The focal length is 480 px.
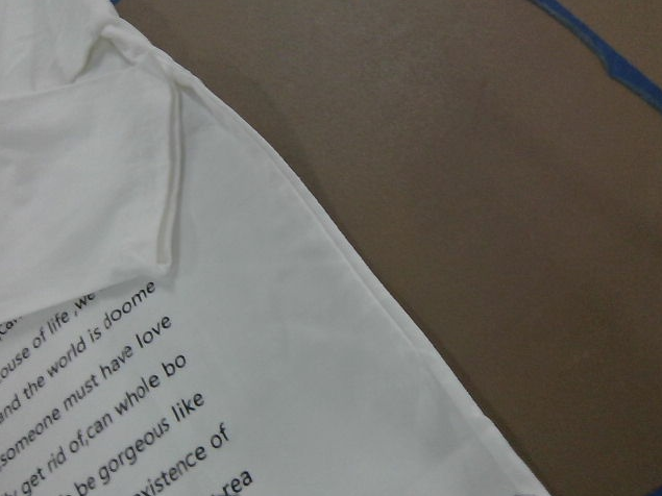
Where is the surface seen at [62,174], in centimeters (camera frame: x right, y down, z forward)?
(-16.6, -4.5, 29.7)

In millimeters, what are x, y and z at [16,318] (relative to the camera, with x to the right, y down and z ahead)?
(-188, 42, 287)

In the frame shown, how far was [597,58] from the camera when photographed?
0.206m

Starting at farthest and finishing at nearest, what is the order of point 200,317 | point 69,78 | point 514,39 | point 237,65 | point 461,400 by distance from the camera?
1. point 69,78
2. point 237,65
3. point 200,317
4. point 514,39
5. point 461,400

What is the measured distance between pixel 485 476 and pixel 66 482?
21.8 centimetres

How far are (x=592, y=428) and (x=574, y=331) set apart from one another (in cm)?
3.7

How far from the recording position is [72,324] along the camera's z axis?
0.277 meters

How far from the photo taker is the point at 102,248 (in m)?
0.272

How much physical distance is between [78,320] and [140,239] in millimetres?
63

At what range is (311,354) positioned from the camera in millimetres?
226

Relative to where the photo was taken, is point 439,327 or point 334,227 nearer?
point 439,327

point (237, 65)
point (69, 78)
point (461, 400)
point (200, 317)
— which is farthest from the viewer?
point (69, 78)

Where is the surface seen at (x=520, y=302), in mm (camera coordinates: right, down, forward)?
(79, 23, 201)

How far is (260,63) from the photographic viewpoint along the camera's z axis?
0.875 ft

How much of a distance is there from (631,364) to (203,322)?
0.628ft

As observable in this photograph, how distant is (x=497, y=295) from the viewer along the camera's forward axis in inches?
8.04

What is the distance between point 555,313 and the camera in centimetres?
19.6

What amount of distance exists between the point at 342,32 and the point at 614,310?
18.4 centimetres

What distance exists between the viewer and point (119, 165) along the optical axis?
0.281m

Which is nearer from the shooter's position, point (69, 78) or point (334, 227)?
point (334, 227)

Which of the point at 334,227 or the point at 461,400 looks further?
the point at 334,227

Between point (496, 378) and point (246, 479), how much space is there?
0.406 feet

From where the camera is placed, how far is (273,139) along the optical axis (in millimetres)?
256
